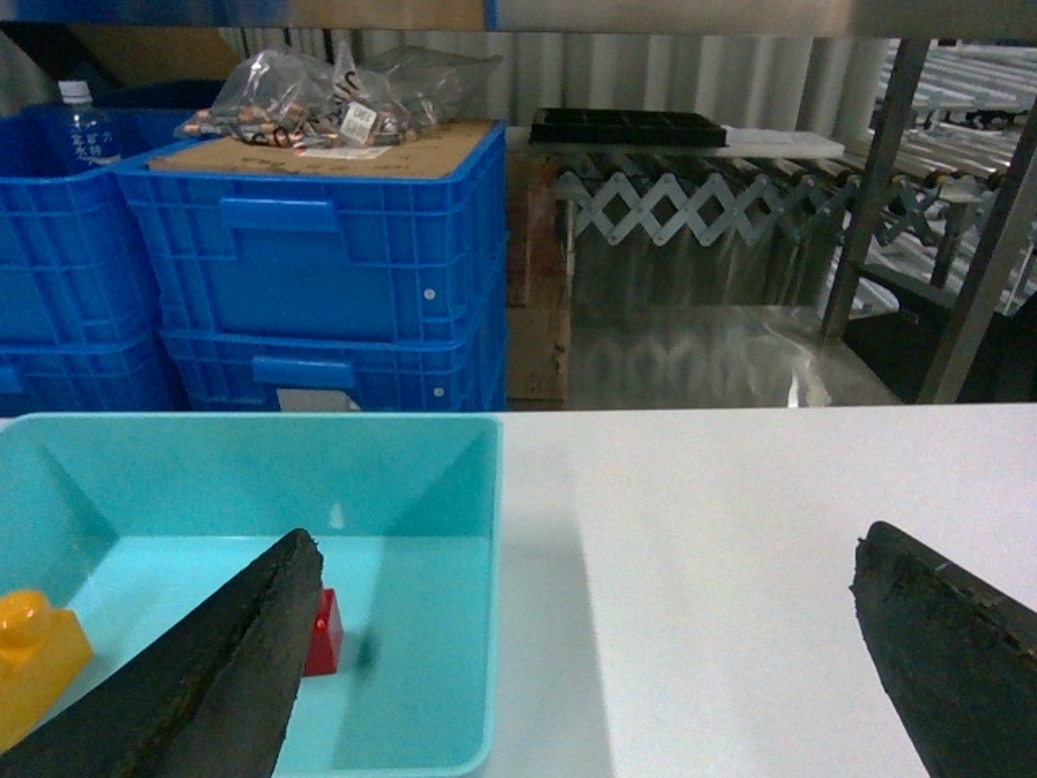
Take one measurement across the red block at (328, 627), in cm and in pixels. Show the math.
Real size ≈ 4.3 cm
Opposite edges: (319, 675), (335, 597)
Size in pixels = √((335 - 319)² + (675 - 597)²) = 80 px
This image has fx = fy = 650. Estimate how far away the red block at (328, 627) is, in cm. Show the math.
Distance from the camera = focal length · real size / size in pixels = 650 · 4.3 / 80 = 34.9 cm
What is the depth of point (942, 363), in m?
1.035
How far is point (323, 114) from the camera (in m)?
0.761
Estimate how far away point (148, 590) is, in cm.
42.2
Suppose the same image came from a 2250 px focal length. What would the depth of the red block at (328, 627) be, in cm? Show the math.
Distance from the camera = focal length · real size / size in pixels = 2250 · 4.3 / 80 = 120.9 cm
